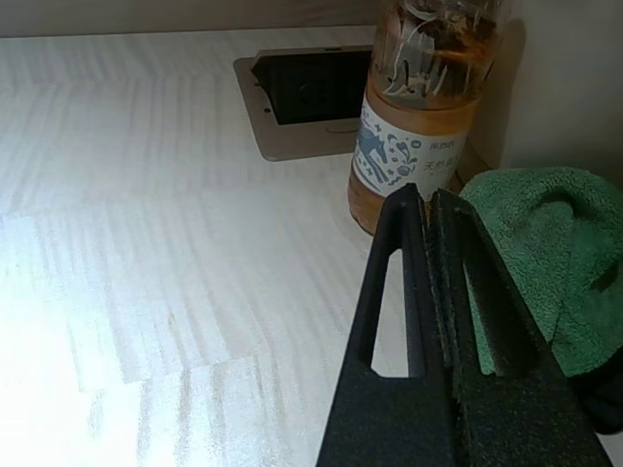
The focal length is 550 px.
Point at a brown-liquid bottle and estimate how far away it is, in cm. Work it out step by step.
Location: (428, 92)
Opposite edges: (372, 59), (483, 87)
Size in pixels = √((483 − 372)² + (87 − 59)²) = 114 px
Physical size ≈ 6.2 cm
Depth = focal length × physical size ÷ size in pixels = 550 × 6.2 ÷ 114 = 29.9 cm
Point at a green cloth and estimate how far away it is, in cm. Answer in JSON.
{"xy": [575, 262], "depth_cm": 29.6}
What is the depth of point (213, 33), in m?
0.48
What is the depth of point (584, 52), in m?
0.29
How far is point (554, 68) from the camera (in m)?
0.30
